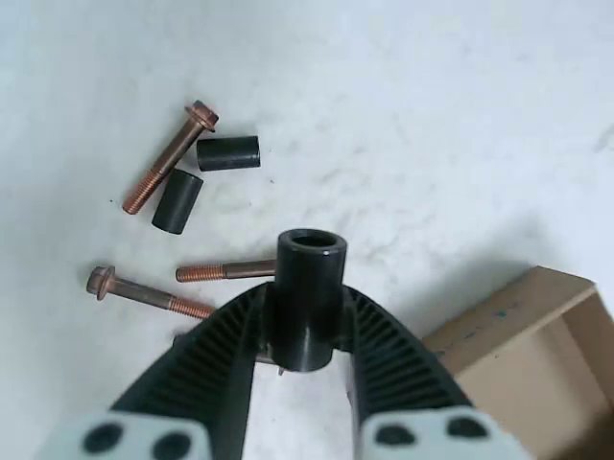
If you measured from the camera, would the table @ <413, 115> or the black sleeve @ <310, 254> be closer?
the black sleeve
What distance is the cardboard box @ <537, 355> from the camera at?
0.288 m
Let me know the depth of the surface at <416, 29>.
0.253 m
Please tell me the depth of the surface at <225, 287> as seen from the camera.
0.262 m
